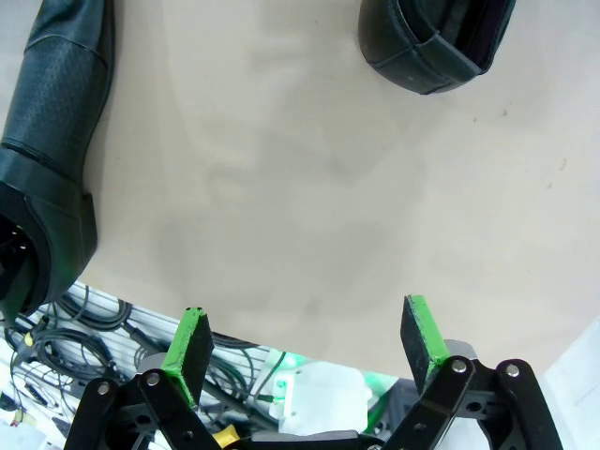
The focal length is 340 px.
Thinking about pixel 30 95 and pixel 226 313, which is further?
pixel 226 313

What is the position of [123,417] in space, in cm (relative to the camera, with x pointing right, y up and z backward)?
(-5.2, -5.4, -8.0)

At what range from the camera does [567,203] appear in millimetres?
242

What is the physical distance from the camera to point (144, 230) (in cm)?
27.4

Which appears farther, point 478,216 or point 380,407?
point 380,407

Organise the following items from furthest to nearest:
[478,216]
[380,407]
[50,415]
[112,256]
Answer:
1. [50,415]
2. [380,407]
3. [112,256]
4. [478,216]

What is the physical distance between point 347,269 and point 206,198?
0.422ft

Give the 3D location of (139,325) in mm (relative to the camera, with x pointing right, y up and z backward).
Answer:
(-288, -164, -548)

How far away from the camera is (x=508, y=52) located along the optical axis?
0.186 m

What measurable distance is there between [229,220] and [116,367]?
1.905ft

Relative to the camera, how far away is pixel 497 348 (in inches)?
13.27

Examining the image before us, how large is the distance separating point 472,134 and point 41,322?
75.9cm

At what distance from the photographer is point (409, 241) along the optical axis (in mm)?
269

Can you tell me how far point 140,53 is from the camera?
0.199 meters

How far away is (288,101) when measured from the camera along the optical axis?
0.217 m

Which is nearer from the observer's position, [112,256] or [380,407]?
[112,256]

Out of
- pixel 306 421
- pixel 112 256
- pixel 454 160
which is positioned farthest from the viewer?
pixel 306 421

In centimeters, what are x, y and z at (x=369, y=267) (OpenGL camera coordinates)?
(5.8, -2.8, -28.4)

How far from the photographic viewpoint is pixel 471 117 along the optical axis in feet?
0.704

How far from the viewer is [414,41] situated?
0.116m

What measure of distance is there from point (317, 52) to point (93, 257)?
272 millimetres

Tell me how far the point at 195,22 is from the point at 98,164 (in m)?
0.139

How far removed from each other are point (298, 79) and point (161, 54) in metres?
0.098
